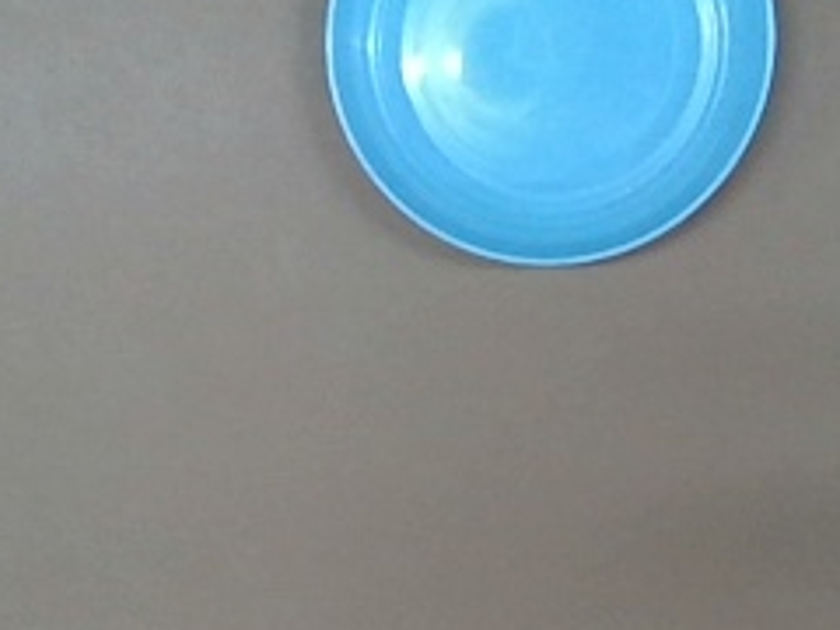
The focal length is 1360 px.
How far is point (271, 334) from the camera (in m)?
0.647
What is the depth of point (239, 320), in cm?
64.7
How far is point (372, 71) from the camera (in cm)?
61.5
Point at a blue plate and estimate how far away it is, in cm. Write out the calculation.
Location: (551, 1)
Edges: (327, 38), (775, 38)
Apparent size = 775 - 327 = 448 px
True size: about 20.2 cm
Distance = focal length * true size / apparent size = 1360 * 20.2 / 448 = 61.3 cm
